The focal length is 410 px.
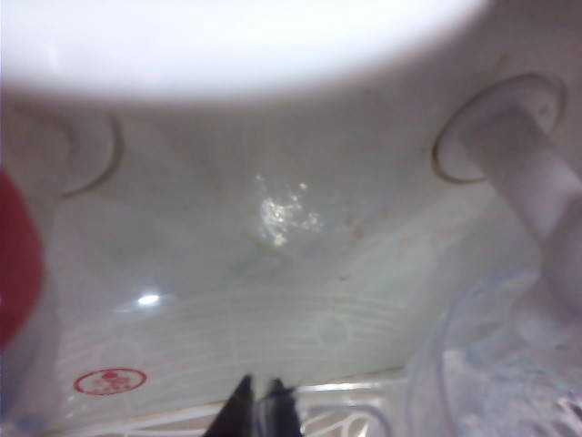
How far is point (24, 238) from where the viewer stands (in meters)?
0.092

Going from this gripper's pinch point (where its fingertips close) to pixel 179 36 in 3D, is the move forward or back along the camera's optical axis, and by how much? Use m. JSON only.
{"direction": "back", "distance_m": 0.026}

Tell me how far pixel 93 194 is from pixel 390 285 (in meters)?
0.105

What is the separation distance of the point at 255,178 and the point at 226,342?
82 mm

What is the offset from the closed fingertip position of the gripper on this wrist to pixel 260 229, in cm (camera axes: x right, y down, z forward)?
(-0.1, -3.5, 1.5)

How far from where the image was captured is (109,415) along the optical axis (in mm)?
180

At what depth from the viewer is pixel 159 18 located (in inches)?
2.58

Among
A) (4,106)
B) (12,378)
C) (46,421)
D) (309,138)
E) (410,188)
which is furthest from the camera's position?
(46,421)

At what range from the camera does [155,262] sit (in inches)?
4.26

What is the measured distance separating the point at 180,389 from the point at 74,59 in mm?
148

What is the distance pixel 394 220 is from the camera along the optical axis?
12.1 cm

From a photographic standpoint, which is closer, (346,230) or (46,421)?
(346,230)

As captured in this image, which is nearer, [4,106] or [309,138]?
[4,106]

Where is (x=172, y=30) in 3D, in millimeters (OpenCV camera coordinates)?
(-21, -31, 68)

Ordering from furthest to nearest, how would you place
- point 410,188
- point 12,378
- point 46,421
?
point 46,421 → point 12,378 → point 410,188

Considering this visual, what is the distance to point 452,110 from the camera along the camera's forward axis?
9.4cm

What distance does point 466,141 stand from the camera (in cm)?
10.1

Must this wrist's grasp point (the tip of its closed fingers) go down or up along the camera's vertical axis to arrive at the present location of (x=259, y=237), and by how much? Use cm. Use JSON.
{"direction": "up", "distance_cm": 3.3}

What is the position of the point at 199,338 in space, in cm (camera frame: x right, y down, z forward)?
(-3.5, 4.2, 14.6)

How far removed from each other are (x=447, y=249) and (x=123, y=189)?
10.5 centimetres

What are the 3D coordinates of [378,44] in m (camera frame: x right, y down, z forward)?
(0.015, -0.033, 0.078)

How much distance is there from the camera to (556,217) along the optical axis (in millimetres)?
82

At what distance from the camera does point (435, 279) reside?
15.7 centimetres

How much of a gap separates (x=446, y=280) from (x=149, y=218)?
115 mm

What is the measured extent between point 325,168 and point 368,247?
0.040m

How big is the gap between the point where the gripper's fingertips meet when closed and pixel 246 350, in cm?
7.0
